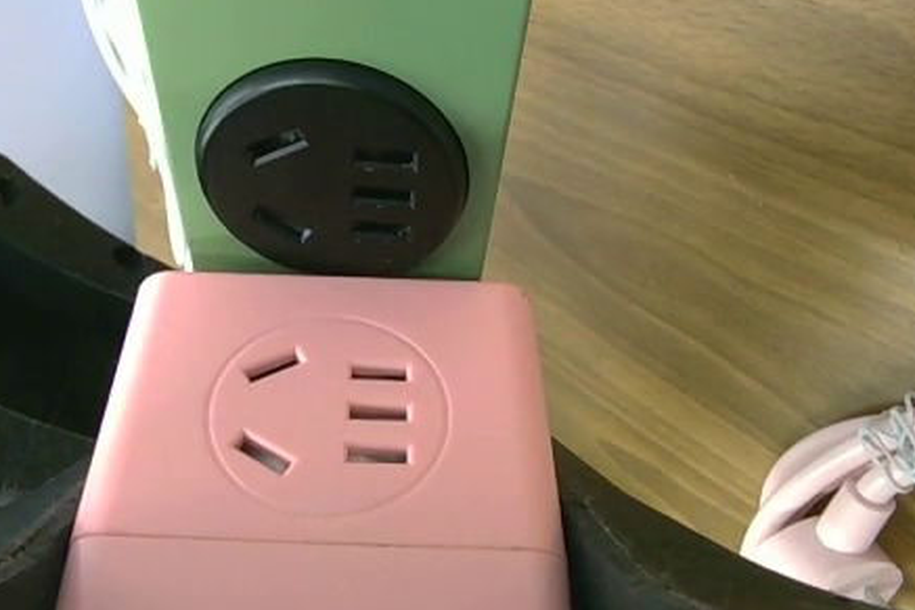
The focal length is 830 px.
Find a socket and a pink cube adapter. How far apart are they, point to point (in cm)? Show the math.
Socket: pixel (333, 170), depth ≈ 11.2 cm
Pink cube adapter: pixel (315, 598), depth ≈ 9.3 cm
Difference in the image plane ≈ 5.2 cm
Depth difference = 11.2 − 9.3 = 1.9 cm
Straight-line distance = √(difference in the image plane² + depth difference²) = √(5.2² + 1.9²) = 5.5 cm
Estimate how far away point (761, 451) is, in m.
0.229
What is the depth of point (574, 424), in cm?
28.9
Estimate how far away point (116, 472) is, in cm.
10.3
